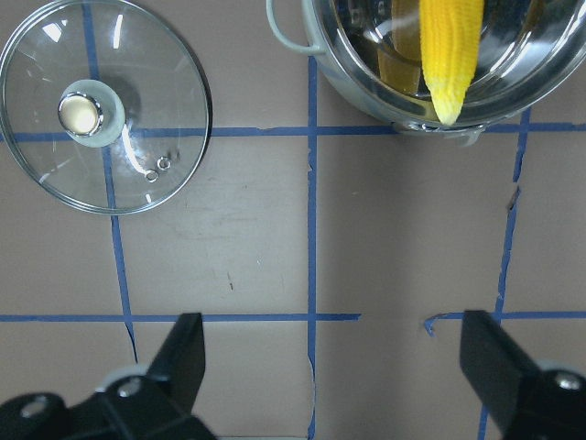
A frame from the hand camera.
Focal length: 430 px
Compared with the jaws, the corn at pixel (450,23) is off to the right.
I can touch the pot at pixel (339,31) with my fingertips by moving 0.013 m to the right, 0.141 m up and 0.193 m forward.
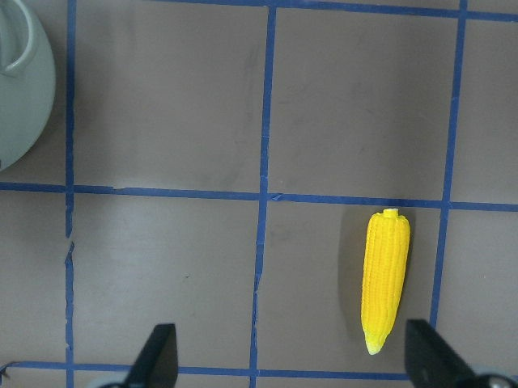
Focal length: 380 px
Compared with the jaws, the corn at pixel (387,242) is off to the right.
